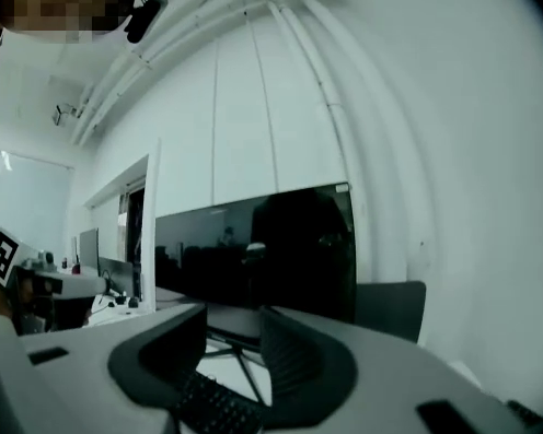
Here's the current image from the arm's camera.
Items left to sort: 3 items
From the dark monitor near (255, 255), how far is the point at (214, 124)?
around 75.8 centimetres

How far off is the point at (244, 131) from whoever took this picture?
around 70.6 centimetres

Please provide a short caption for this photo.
Gripper facing a desk and white wall

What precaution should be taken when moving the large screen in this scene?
It should be supported by its frame or stand, without any pressure being applied to the display panel.

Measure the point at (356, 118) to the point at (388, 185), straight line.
around 26.3 centimetres

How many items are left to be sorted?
There are 3 items left to be sorted.

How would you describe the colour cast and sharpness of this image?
The image has a cool, slightly greenish cast and looks rather soft, with little fine detail.

